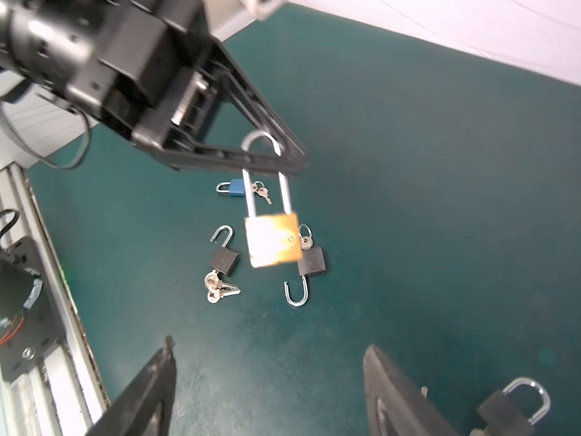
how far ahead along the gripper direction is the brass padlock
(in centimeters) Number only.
7.2
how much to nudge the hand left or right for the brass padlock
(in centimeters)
0.4 right
